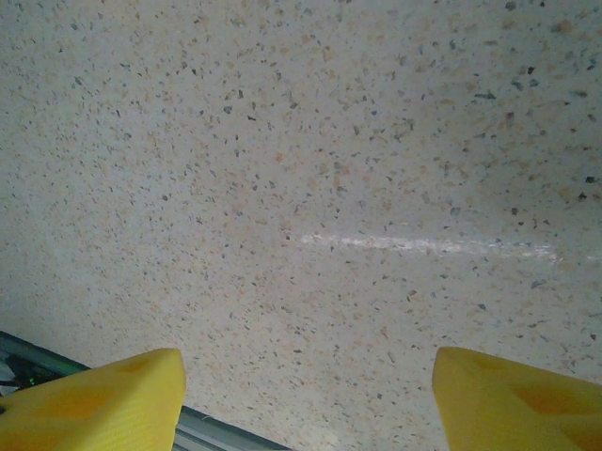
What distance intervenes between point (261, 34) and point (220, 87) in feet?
0.096

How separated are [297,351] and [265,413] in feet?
0.257

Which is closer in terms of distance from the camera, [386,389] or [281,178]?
[281,178]

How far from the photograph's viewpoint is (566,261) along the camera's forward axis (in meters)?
0.117

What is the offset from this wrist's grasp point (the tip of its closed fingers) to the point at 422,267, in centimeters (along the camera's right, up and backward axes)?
(4.5, 2.0, -5.0)

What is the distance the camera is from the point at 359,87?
0.406ft

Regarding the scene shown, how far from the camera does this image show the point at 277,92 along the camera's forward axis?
13.9 centimetres

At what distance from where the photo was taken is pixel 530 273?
12.4cm

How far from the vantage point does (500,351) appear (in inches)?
5.62

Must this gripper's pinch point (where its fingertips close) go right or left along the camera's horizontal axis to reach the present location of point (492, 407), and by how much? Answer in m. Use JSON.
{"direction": "right", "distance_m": 0.033}

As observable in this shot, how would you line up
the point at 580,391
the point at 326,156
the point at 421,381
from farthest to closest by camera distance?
the point at 421,381 > the point at 326,156 > the point at 580,391

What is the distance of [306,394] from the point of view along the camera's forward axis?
21.7cm

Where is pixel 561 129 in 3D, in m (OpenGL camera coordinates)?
(0.073, 0.028, -0.102)

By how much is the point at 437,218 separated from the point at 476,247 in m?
0.017

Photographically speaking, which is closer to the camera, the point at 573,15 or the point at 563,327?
the point at 573,15

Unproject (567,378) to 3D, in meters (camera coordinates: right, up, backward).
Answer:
(0.051, -0.029, -0.070)

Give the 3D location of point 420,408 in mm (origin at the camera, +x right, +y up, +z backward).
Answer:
(57, -87, -177)

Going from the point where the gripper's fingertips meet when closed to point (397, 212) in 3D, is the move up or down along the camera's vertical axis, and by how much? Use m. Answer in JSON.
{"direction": "up", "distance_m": 0.041}

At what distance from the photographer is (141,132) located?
0.608 feet

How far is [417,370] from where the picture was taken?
16.8 cm

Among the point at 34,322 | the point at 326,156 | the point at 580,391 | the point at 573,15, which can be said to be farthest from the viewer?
the point at 34,322

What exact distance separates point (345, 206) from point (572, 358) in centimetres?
9.8

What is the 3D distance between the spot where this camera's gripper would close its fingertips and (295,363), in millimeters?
124

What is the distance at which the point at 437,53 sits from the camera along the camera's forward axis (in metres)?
0.108

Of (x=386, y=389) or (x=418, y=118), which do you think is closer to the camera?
(x=418, y=118)

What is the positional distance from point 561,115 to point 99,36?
0.189m
